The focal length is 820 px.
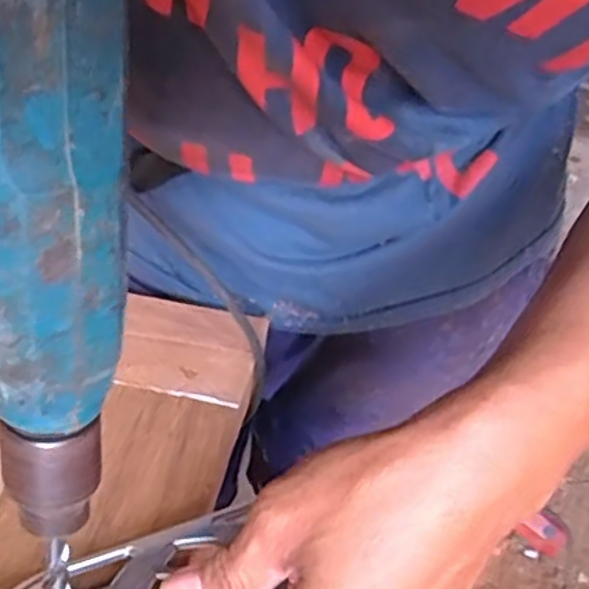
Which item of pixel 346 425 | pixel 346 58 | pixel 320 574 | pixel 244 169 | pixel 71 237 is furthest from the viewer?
pixel 346 425

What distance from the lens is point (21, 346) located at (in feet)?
0.72

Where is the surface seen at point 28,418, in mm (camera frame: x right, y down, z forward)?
(-79, 37, 236)

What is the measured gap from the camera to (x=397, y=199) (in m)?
0.50

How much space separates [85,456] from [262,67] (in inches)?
7.24

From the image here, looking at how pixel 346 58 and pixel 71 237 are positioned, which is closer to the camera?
pixel 71 237

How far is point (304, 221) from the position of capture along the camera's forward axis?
20.10 inches

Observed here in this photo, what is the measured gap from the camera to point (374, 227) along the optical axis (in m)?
0.51

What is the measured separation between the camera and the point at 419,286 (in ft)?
1.84

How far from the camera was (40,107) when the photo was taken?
0.20 m

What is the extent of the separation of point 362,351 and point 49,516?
36.0cm

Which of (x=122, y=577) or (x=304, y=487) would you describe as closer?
(x=304, y=487)

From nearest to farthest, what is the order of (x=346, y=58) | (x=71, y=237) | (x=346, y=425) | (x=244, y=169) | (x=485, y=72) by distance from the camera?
(x=71, y=237)
(x=485, y=72)
(x=346, y=58)
(x=244, y=169)
(x=346, y=425)

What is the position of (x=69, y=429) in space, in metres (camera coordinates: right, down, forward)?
(-0.068, 0.041, 0.242)

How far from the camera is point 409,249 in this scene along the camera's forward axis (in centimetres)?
53.3

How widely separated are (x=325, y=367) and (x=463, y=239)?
13.8 cm

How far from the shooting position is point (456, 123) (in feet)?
1.45

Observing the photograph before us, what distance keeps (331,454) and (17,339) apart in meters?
0.13

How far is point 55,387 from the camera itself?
0.23m

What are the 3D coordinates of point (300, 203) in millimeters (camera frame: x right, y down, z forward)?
(3, -54, 501)

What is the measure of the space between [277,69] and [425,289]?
250mm

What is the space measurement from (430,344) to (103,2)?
433 millimetres

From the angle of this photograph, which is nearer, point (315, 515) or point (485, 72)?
point (315, 515)
